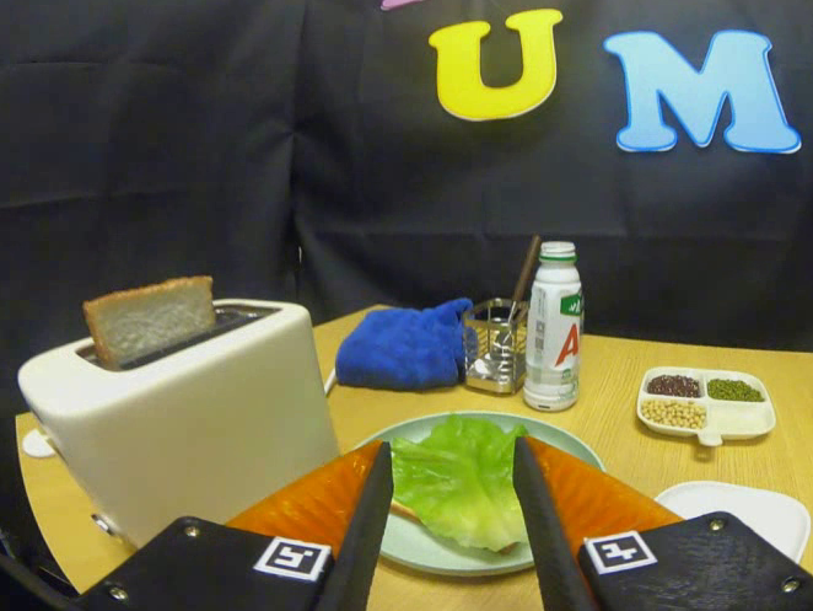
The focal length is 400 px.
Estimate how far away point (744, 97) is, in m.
0.494
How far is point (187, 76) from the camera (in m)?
0.675
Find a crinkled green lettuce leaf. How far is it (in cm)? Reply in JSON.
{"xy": [461, 480], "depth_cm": 26.5}
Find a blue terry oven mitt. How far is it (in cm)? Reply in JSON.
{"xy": [404, 344], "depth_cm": 51.8}
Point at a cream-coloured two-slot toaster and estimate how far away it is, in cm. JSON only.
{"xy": [183, 418], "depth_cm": 16.9}
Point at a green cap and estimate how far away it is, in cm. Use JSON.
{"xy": [558, 251], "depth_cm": 39.5}
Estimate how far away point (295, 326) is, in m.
0.272
